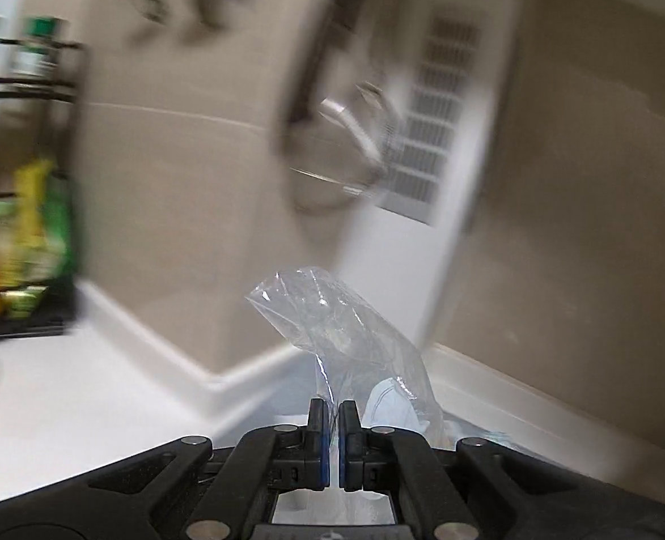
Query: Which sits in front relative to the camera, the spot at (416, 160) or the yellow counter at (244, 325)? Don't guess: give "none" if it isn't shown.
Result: none
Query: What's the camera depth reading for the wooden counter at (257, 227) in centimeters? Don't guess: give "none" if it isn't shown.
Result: none
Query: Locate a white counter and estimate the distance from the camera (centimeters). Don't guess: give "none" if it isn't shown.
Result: (33, 411), 37.5 cm
